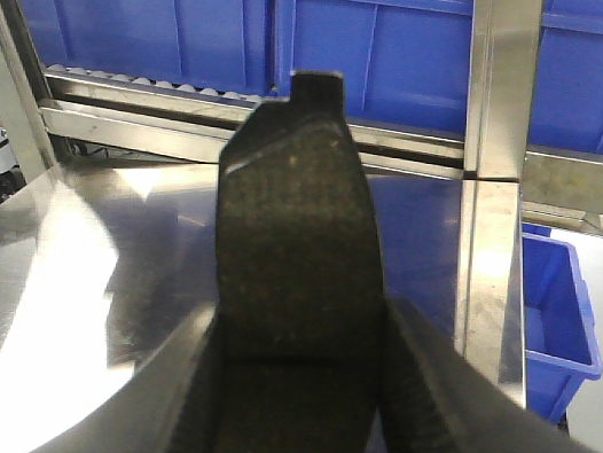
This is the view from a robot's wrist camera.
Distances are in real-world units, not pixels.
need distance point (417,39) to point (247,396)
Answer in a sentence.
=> The estimated distance from point (247,396) to point (417,39) is 0.631 metres.
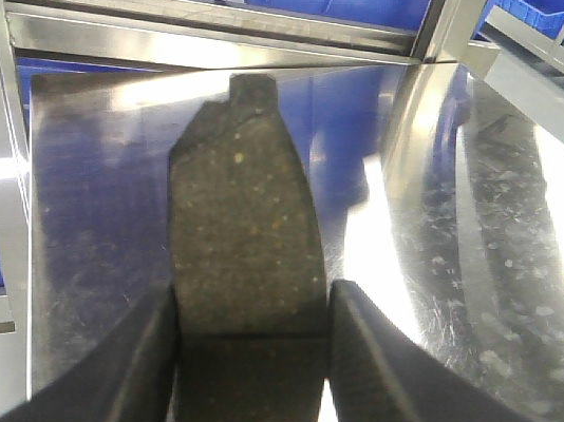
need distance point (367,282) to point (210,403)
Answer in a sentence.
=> The estimated distance from point (210,403) to point (367,282) is 0.320 metres.
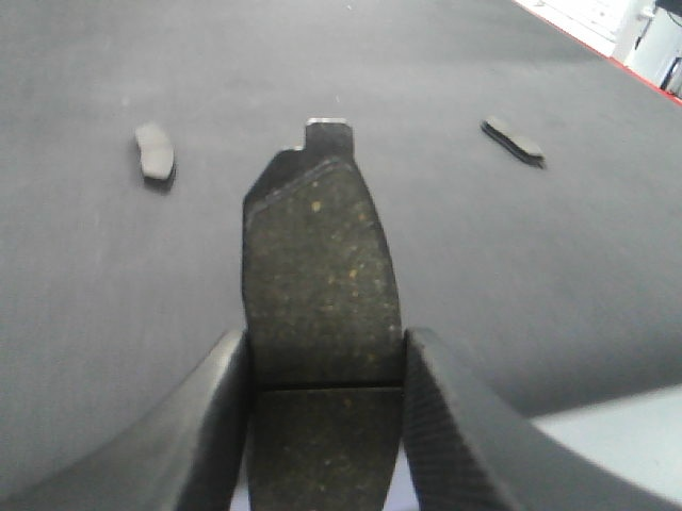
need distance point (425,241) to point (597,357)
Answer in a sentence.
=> The estimated distance from point (597,357) to point (425,241) is 0.182 metres.
